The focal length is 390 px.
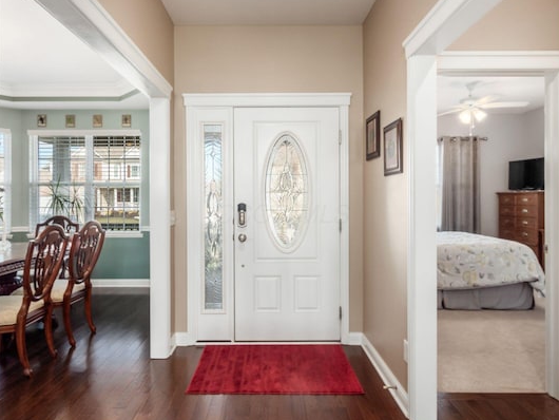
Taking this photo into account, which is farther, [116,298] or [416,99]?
[116,298]

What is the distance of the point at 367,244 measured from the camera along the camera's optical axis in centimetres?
339

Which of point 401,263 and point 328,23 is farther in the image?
point 328,23

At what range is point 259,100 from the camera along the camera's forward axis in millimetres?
3502

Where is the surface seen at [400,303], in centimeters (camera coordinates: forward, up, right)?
(253, -60, 78)

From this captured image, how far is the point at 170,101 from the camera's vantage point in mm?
3347

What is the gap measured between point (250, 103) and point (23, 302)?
238 cm

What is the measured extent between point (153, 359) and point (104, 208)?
3.33 m

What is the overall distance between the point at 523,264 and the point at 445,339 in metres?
1.64

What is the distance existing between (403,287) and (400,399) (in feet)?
2.27

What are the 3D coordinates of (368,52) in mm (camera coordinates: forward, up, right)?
(3339, 1335, 755)

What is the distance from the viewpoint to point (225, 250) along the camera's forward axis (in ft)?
11.6

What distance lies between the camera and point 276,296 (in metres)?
3.55

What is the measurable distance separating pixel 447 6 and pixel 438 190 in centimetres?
577

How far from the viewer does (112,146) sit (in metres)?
5.80

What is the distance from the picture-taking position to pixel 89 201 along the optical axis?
581cm

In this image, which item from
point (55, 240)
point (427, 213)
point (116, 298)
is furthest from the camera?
point (116, 298)

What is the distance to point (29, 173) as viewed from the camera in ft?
18.9

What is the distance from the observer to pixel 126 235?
18.9ft

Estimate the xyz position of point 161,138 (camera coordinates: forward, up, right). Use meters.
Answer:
(3.22, 0.58, -0.96)

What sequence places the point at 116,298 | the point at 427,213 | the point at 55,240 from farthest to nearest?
the point at 116,298
the point at 55,240
the point at 427,213

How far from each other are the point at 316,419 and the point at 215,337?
1.49 m
